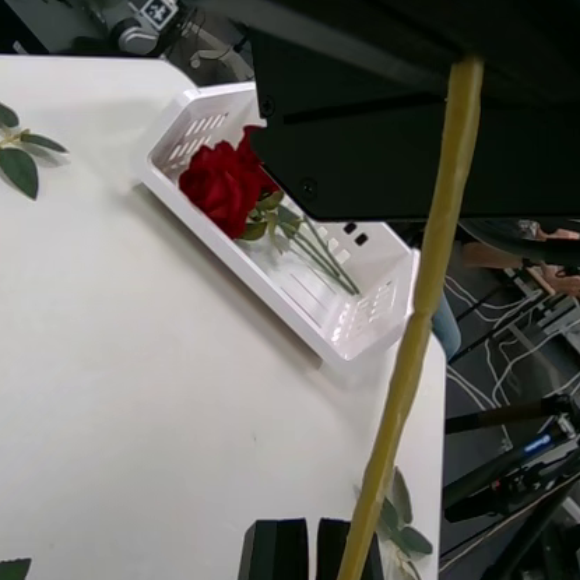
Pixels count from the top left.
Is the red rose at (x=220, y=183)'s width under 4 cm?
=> no
